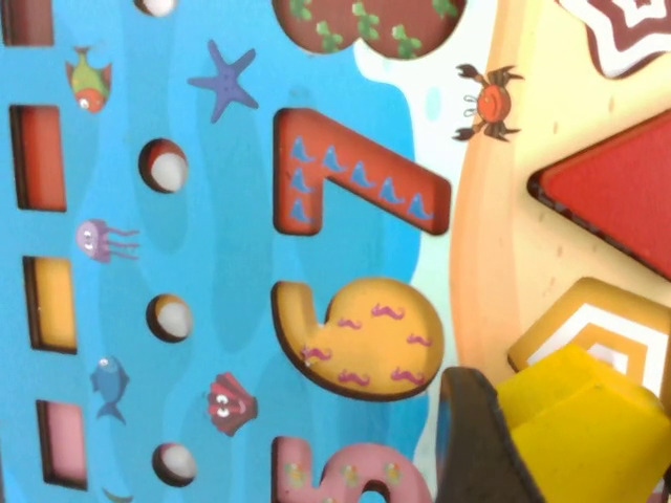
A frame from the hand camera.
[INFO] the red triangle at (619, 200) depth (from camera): 115 mm
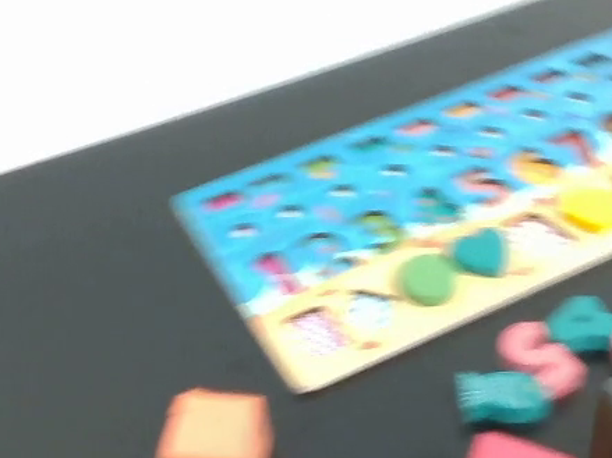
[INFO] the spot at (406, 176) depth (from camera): 579 mm
